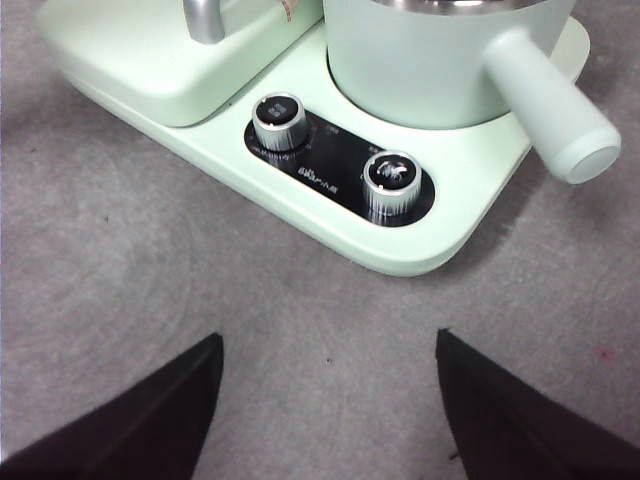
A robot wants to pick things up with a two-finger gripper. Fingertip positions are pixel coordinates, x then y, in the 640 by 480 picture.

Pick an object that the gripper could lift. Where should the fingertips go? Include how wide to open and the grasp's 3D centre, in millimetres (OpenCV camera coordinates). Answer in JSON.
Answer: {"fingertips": [[345, 185], [437, 191]], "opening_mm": 54, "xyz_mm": [37, -30, 268]}

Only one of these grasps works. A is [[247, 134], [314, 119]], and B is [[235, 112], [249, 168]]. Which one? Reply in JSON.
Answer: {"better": "A", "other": "slips"}

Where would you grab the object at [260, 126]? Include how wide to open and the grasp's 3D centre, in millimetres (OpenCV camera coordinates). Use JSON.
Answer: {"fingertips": [[240, 137], [322, 120]], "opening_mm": 55, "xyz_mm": [-30, -72, 298]}

